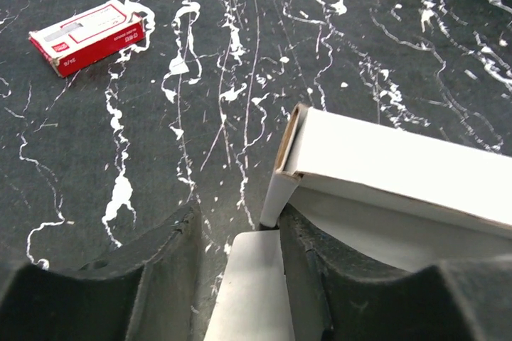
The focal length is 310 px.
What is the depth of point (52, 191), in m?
0.169
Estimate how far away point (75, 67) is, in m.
0.216
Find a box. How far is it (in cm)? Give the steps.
Location: (75, 42)
Opposite edges: (43, 56), (141, 17)
Apparent size = sqrt((141 - 43)^2 + (56 - 17)^2) = 105 px
Physical size ≈ 7.3 cm
Distance from the camera = focal length * physical size / apparent size = 310 * 7.3 / 105 = 21.6 cm
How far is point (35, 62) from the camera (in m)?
0.223
